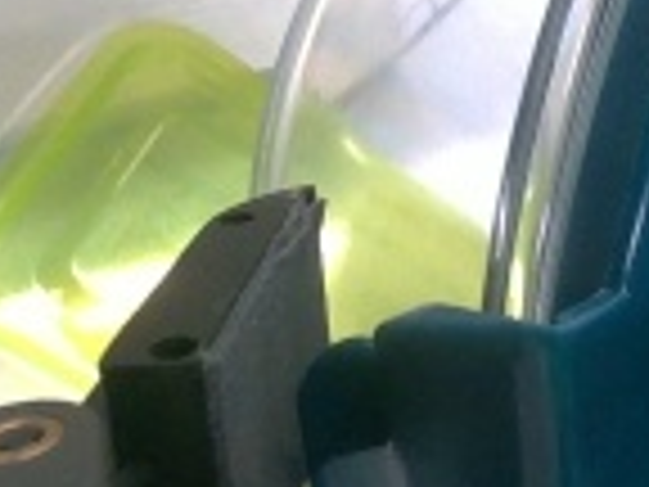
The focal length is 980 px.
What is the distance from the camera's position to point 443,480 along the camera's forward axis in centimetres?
8.6

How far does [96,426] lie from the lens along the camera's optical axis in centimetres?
7.8

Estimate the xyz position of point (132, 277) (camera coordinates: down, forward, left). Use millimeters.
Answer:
(9, 264, 47)

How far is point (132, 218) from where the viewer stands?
0.891 ft

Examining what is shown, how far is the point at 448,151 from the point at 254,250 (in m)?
0.032

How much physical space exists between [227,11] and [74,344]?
0.155 m

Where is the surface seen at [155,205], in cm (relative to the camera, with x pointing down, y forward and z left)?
(-1.0, 27.6, 4.3)

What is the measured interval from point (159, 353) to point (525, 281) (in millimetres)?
32

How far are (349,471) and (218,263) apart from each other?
0.025 meters

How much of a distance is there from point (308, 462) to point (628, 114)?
0.047 m

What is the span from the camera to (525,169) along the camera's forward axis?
88 mm

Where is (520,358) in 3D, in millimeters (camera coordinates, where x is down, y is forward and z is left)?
(9, 77, -16)

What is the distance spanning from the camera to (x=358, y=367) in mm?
95

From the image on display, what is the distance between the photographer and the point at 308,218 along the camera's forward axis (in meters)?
0.108

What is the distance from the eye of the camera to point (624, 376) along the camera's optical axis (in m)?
0.083

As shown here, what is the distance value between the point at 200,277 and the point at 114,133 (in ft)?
0.626

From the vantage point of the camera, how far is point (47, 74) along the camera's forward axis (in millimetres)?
316

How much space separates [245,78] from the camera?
30.2cm
